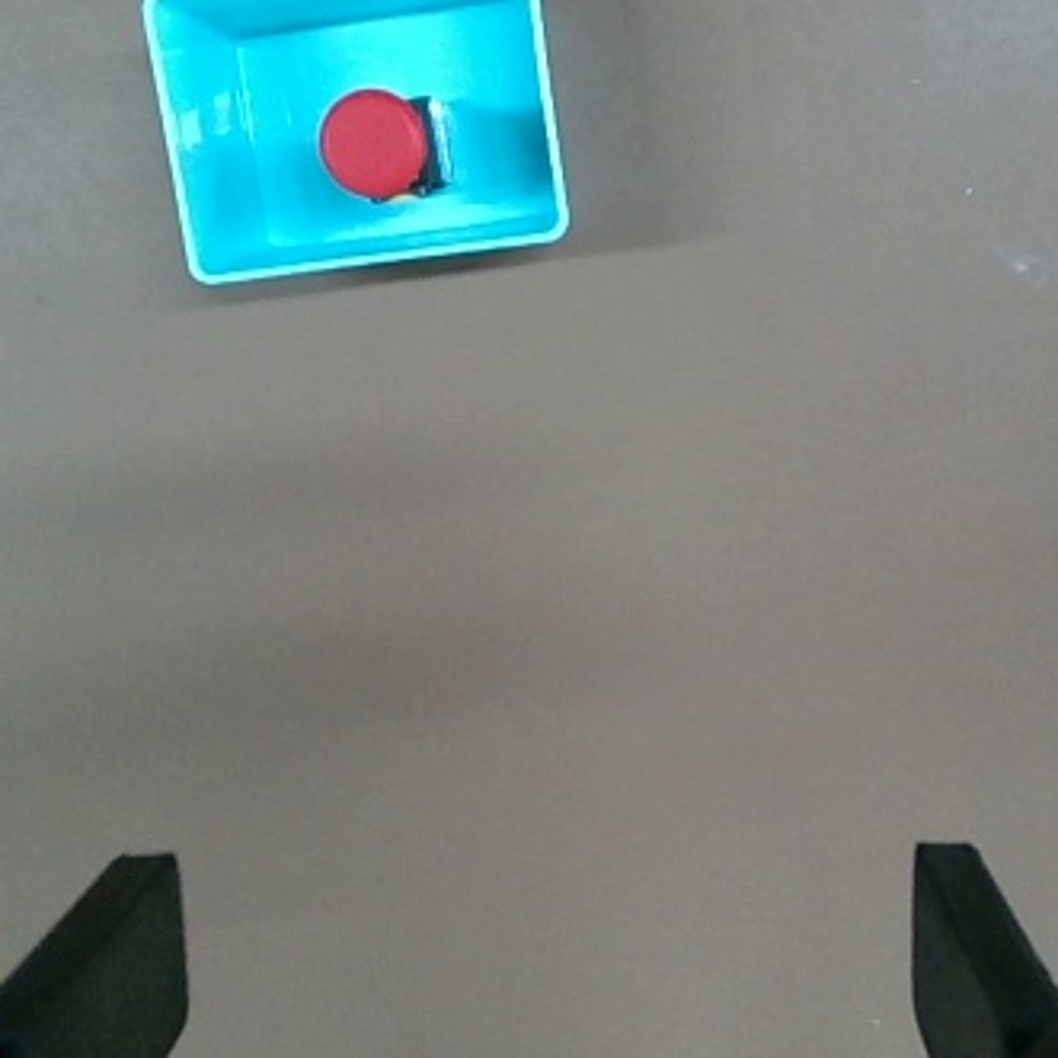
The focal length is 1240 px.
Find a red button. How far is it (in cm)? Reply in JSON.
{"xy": [369, 145], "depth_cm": 44.4}
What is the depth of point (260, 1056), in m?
0.598
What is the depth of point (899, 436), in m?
0.538
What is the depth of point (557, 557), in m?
0.551
